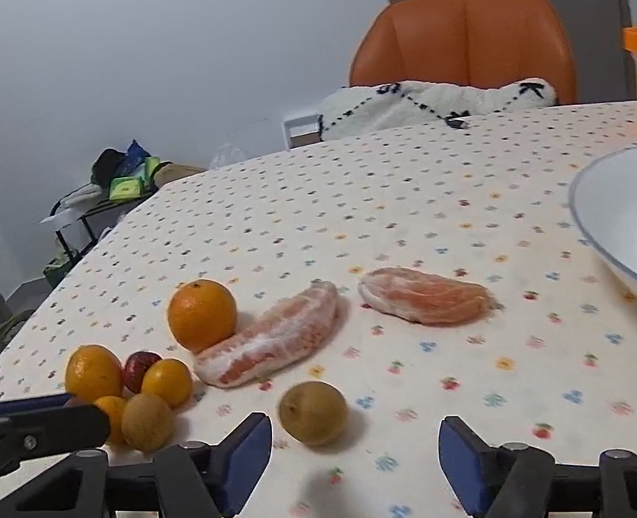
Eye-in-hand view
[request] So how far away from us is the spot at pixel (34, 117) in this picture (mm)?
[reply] About 1905 mm from the camera.
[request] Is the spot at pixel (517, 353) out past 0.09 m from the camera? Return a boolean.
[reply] True
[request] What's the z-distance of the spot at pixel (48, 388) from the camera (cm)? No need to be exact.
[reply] Maybe 28 cm.
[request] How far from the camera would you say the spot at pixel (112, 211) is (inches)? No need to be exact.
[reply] Around 76 in.
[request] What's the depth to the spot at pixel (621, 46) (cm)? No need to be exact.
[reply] Looks like 138 cm.
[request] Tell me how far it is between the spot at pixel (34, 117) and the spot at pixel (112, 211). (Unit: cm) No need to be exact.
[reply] 66 cm
